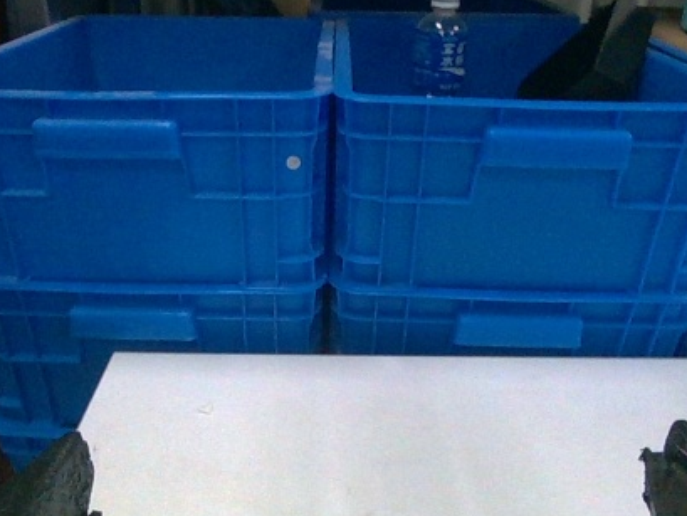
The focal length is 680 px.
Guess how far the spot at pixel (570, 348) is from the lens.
That's 57.4 centimeters.
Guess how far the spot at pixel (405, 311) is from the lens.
That's 56.6 centimeters.
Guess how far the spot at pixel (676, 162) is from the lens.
That's 51.0 centimeters.
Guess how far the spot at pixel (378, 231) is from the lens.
That's 53.8 centimeters.
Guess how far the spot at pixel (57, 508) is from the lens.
That's 8.2 centimeters.
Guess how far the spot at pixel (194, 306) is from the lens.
That's 55.4 centimeters.
